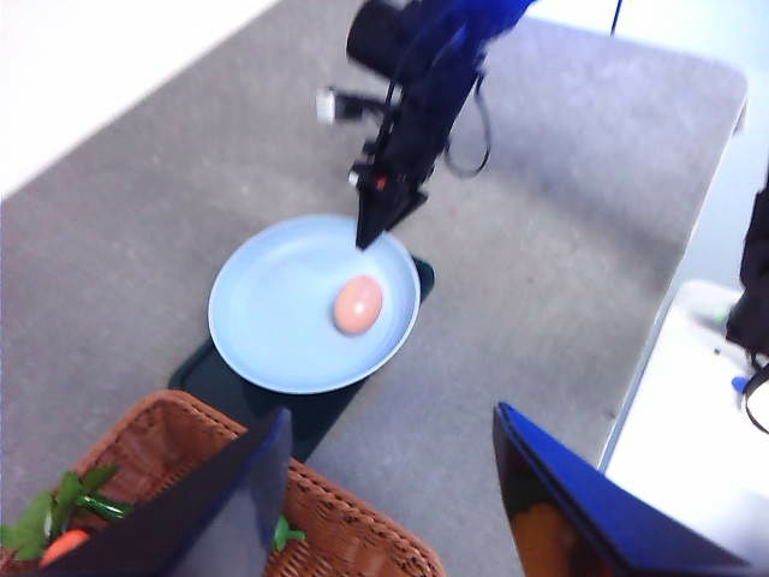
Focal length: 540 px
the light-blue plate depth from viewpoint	23.1 inches
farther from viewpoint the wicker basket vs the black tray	The black tray
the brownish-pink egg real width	1.9 inches
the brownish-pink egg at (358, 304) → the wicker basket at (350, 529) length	8.5 inches
